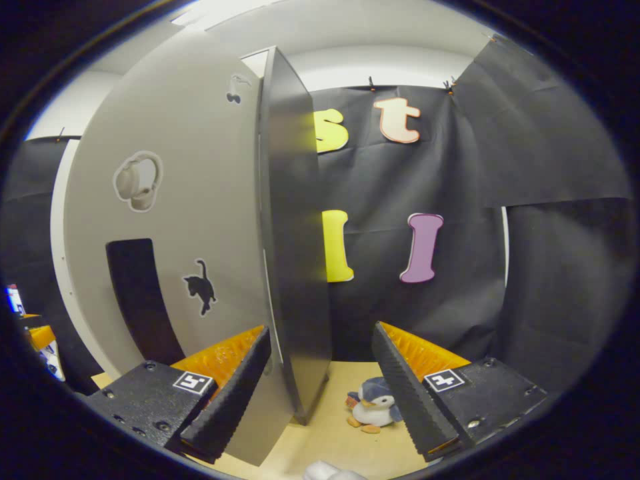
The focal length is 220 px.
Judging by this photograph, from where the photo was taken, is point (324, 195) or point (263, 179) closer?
point (263, 179)

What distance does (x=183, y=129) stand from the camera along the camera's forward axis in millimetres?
146

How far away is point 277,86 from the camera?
0.970 feet

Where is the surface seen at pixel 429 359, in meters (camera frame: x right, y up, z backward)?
(0.059, -0.072, -0.086)

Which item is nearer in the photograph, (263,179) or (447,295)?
(263,179)

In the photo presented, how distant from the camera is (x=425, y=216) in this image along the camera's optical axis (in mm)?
699

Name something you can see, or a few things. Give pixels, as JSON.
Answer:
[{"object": "toy penguin", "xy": [373, 406]}]

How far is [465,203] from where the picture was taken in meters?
0.652

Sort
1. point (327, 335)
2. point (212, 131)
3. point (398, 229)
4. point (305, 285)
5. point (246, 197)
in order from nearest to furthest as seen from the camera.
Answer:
point (212, 131) → point (246, 197) → point (305, 285) → point (327, 335) → point (398, 229)

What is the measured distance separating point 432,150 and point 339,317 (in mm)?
835

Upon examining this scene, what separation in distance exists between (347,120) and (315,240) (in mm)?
630

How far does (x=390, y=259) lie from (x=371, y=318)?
279 millimetres

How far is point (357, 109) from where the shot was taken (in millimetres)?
736

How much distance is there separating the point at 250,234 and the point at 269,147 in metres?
0.146

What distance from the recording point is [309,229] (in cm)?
45.0

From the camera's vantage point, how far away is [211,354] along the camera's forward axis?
0.306ft

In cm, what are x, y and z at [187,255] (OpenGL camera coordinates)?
(-11.8, -1.5, -16.4)

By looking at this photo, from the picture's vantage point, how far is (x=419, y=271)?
28.33 inches
